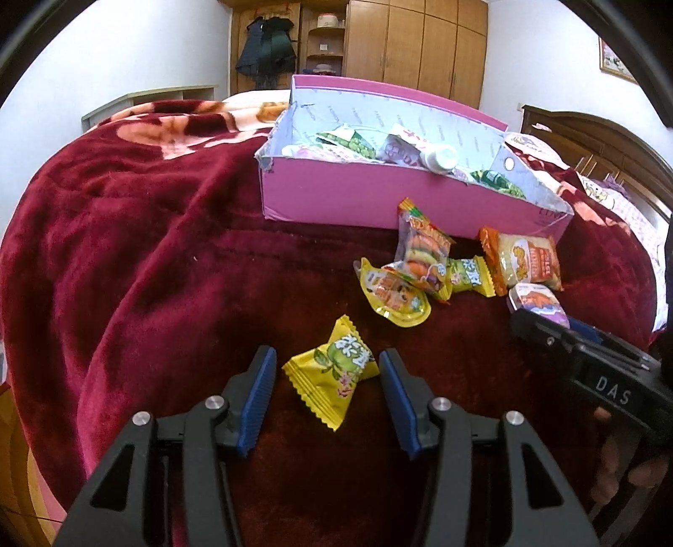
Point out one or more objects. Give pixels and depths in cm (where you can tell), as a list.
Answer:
- yellow pouch (393, 301): 13.5 cm
- yellow candy (332, 370): 9.7 cm
- wooden wardrobe (421, 42)
- pink box (337, 198): 15.3 cm
- wooden headboard (597, 139)
- clear gummy pack (421, 253)

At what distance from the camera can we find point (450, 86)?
6.349 ft

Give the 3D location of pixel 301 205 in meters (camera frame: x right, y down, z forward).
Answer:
(-0.015, -0.052, 0.158)

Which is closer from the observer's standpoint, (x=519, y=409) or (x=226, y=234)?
(x=519, y=409)

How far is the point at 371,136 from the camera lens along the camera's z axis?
262mm

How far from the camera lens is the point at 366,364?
108 millimetres

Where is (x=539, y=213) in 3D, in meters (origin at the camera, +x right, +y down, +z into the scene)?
(0.173, -0.060, 0.147)

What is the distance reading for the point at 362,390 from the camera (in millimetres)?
104

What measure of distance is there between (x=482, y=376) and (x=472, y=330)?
0.031m

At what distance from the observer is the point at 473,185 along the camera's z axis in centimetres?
13.8

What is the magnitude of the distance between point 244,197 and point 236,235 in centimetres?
4.3

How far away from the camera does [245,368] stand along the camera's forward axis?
0.346 feet

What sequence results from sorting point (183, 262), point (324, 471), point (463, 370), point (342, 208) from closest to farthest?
point (324, 471) → point (463, 370) → point (183, 262) → point (342, 208)

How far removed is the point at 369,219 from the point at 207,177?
0.132 m

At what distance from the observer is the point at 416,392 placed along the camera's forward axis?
0.261ft

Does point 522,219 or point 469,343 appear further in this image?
point 522,219

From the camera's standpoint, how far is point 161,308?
0.114m

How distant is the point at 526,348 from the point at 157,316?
211 millimetres
